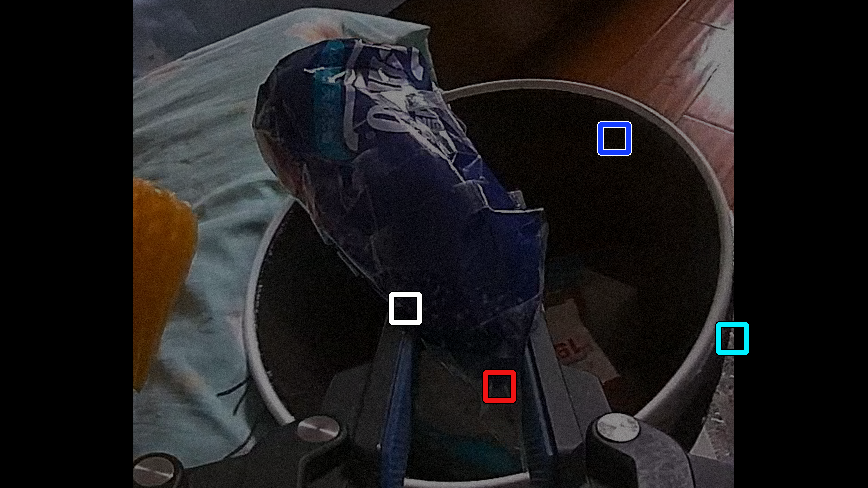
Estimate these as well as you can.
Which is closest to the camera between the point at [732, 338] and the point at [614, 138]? The point at [614, 138]
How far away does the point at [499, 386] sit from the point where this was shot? 4.5 inches
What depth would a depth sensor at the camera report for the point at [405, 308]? 4.7 inches
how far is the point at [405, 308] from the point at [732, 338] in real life 14.6 inches
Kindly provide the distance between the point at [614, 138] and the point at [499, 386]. 6.7 inches
